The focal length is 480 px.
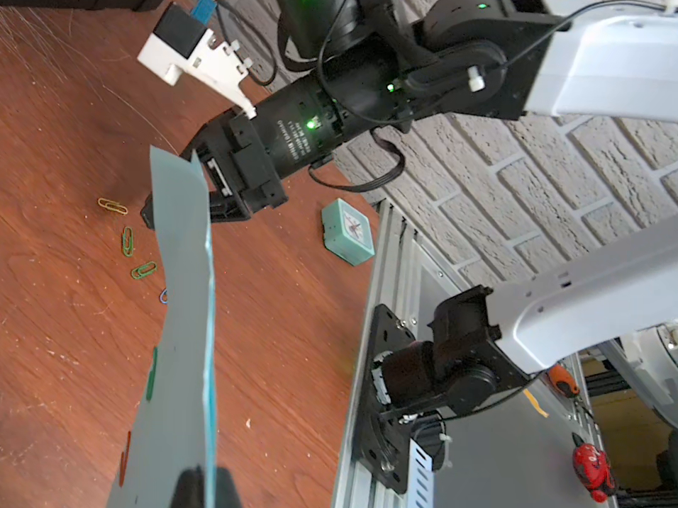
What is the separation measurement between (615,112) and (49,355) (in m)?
0.396

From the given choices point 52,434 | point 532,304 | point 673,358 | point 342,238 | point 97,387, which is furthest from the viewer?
point 673,358

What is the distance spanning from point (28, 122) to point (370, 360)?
41.3cm

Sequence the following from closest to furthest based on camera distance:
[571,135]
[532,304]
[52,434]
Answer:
[52,434]
[532,304]
[571,135]

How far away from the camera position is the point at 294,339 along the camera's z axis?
1.599ft

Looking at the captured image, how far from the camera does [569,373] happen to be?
41.50 inches

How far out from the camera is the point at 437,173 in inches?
29.32

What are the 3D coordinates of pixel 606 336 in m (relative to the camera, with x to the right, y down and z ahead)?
(0.196, 0.057, 0.448)

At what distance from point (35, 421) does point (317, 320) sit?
30.7 cm

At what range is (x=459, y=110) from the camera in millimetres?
355

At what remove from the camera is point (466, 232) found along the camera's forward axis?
0.800 meters

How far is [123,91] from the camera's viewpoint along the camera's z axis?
0.431 m

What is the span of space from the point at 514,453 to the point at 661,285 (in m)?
0.390

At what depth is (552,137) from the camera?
69.3cm

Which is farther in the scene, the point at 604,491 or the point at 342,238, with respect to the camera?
the point at 604,491

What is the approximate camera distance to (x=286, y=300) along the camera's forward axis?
1.644ft

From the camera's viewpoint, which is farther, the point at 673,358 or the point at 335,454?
the point at 673,358

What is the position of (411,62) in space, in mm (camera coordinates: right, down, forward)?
(44, -119, 331)

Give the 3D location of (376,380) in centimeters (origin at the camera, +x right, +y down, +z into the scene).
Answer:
(3.1, 12.2, 54.2)

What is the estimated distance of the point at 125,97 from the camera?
1.408 ft

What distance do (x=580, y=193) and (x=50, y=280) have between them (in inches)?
26.41

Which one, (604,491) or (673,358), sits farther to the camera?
(673,358)

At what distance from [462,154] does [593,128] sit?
0.145 metres
